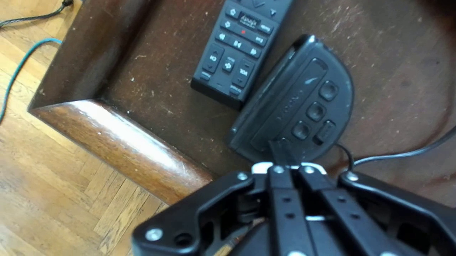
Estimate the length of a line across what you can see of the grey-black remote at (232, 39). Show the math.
True size: about 4.2 cm
Endpoints: (212, 30), (264, 55)
Size in the image = sqrt((264 - 212)^2 + (55 - 30)^2) = 58 px
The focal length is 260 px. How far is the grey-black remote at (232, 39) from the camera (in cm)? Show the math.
Distance from the camera = focal length * true size / size in the image = 260 * 4.2 / 58 = 18.8 cm
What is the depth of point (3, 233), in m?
1.059
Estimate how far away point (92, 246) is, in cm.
103.3
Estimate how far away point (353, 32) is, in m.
0.200
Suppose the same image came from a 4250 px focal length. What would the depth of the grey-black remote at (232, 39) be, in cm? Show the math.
Distance from the camera = focal length * true size / size in the image = 4250 * 4.2 / 58 = 307.8 cm
